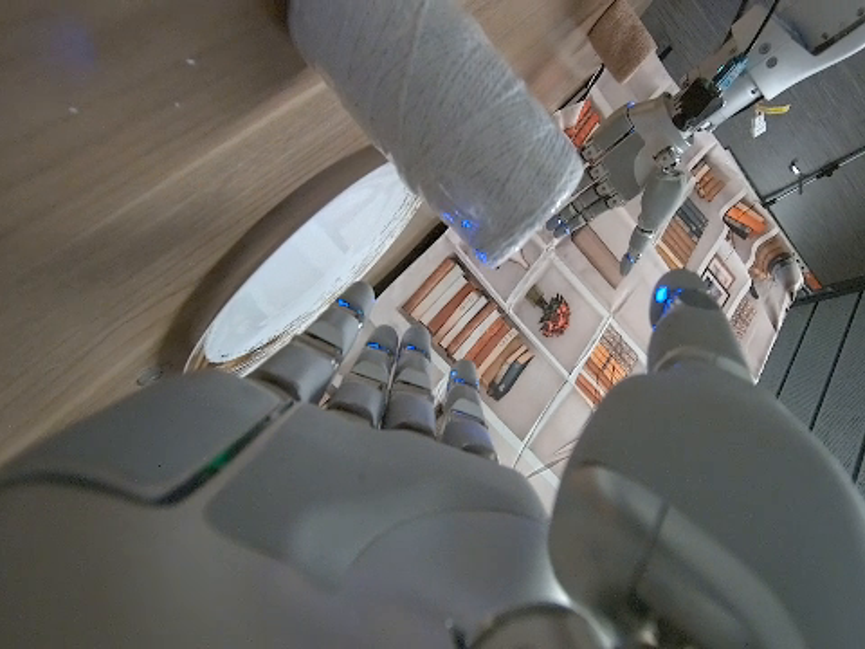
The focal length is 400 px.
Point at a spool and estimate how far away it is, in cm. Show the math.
Location: (438, 110)
Opposite edges: (377, 147), (496, 49)
Apparent size = √((496 - 377)² + (147 - 49)²) = 154 px
Real size ≈ 4.7 cm
Depth = focal length · real size / apparent size = 400 · 4.7 / 154 = 12.2 cm
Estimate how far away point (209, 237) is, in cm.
18.8
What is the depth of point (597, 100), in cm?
99.0
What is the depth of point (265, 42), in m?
0.129
